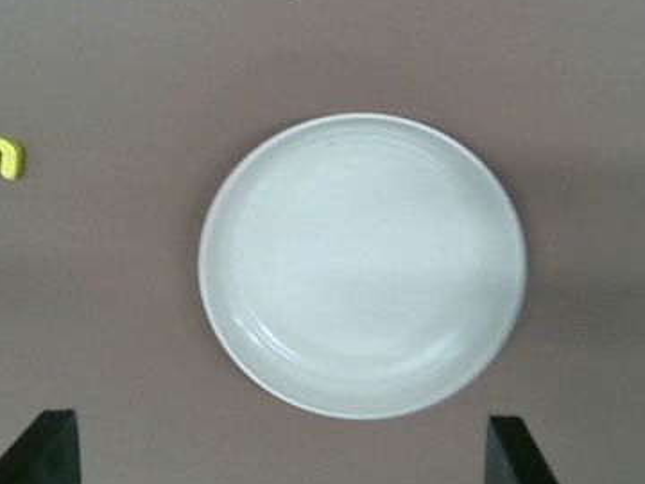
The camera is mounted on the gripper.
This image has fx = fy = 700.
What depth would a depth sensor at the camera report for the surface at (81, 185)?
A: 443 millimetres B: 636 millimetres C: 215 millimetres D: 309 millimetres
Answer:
A
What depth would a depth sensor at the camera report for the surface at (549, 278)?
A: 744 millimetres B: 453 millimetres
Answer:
B
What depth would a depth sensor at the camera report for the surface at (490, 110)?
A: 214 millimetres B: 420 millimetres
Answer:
B
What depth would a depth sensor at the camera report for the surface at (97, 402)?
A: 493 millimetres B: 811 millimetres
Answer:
A
